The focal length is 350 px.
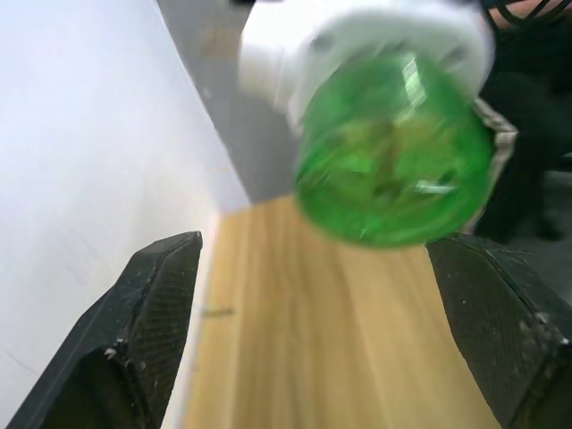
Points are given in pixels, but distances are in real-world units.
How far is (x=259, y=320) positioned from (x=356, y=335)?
116mm

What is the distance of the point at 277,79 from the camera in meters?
0.104

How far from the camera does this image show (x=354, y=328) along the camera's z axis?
0.365m

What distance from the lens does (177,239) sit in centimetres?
9.1

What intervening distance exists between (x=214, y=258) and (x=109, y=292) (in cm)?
47.4

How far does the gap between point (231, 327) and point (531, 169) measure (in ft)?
2.712

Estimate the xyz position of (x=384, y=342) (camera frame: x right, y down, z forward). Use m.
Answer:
(0.096, 0.125, 0.342)

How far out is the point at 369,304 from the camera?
0.380 meters

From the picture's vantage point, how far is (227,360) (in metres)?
0.385

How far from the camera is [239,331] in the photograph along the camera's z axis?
411mm

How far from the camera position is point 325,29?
0.092 m

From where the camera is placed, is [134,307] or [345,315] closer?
[134,307]

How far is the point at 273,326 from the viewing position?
40.0 cm

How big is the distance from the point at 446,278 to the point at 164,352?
0.223ft

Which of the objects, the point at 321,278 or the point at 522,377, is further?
the point at 321,278

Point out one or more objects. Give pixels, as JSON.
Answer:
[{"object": "bottle", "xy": [394, 165]}]

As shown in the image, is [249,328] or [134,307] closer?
[134,307]

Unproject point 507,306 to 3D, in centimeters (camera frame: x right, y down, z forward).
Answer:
(4.2, 1.7, 6.6)
